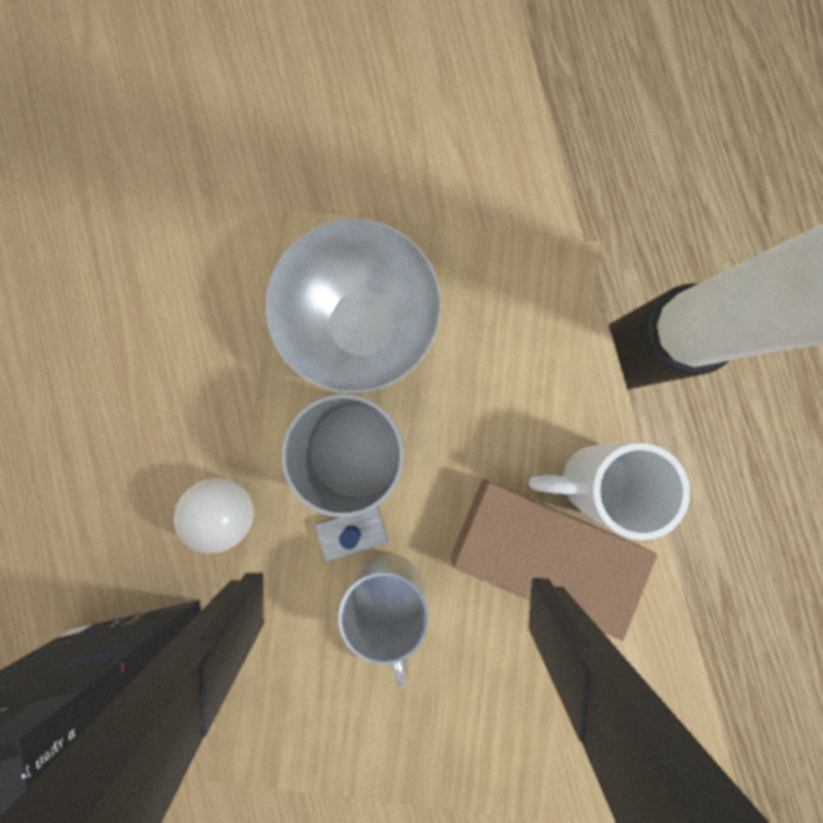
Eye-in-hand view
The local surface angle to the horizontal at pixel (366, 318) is 0°.
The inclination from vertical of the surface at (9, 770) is 90°.
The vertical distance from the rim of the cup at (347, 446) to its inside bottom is 83mm.
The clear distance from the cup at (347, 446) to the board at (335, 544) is 8mm.
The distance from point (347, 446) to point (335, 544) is 95mm.
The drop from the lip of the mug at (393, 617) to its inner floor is 65mm.
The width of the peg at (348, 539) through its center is 18mm.
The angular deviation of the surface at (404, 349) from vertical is 47°.
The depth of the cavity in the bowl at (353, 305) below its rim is 63mm.
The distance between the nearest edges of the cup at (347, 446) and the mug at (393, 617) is 54mm.
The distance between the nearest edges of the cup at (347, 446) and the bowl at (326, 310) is 4mm.
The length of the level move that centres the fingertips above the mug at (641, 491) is 185mm.
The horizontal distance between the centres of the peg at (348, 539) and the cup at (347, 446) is 80mm.
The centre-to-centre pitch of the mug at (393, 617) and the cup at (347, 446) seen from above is 139mm.
